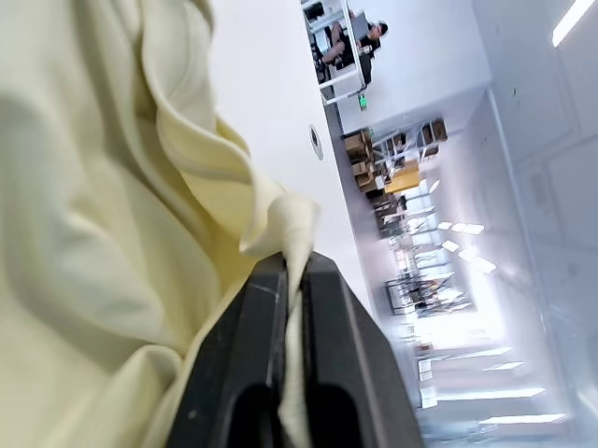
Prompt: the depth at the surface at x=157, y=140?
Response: 4.7 in, roughly.

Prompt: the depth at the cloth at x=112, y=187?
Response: 4.0 in, roughly.

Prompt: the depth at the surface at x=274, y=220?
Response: 3.5 in, roughly.

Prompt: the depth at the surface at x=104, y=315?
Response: 3.3 in, roughly.

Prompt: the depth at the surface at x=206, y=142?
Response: 4.5 in, roughly.

